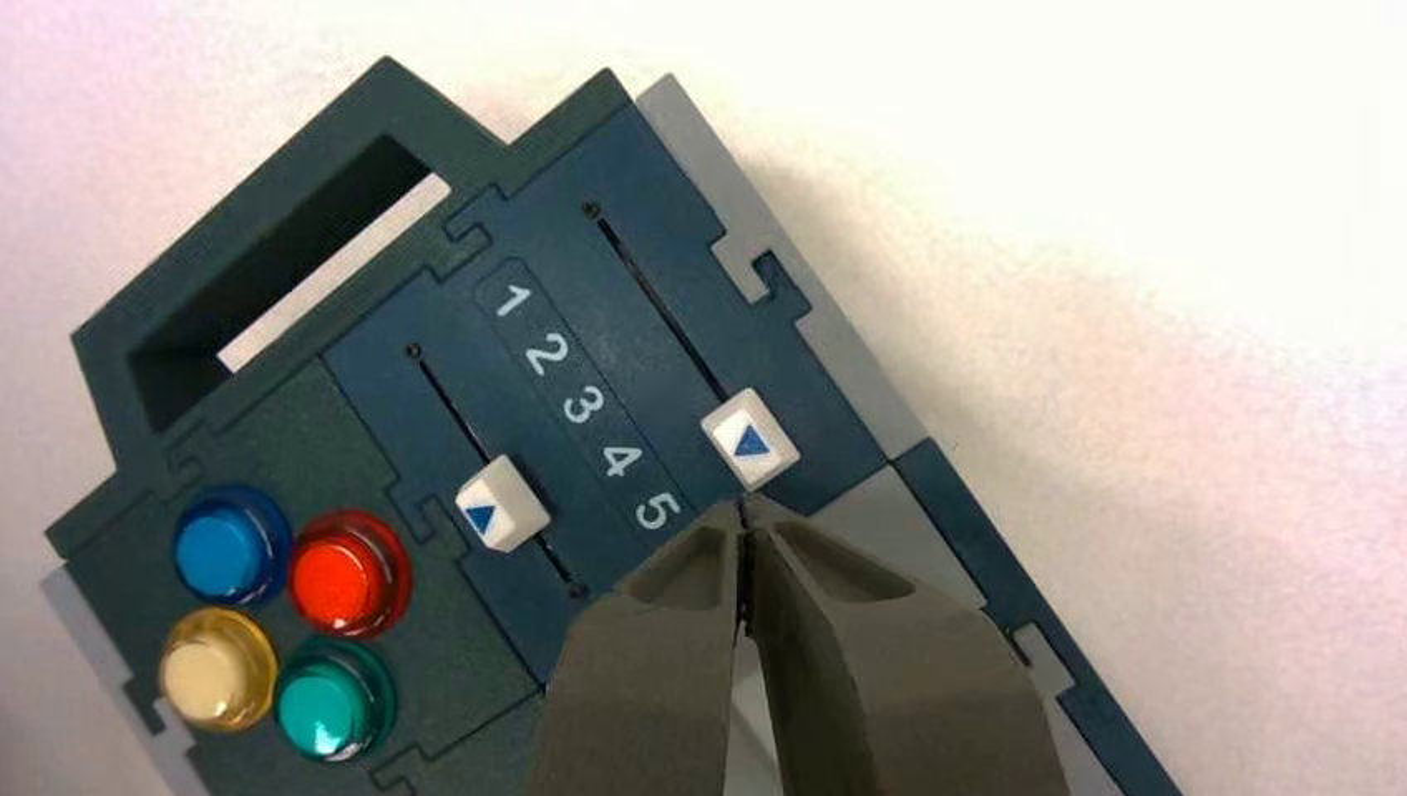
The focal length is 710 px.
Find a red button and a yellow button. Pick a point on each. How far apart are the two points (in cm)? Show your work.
Red button: at (349, 579), depth ≈ 16.9 cm
Yellow button: at (218, 662), depth ≈ 17.8 cm
Gap in the image plane ≈ 4.5 cm
Depth gap = 17.8 − 16.9 = 0.9 cm
Distance = √(gap in the image plane² + depth gap²) = √(4.5² + 0.9²) = 4.6 cm
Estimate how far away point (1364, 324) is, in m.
0.214
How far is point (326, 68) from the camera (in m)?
0.266
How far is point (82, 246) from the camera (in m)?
0.289
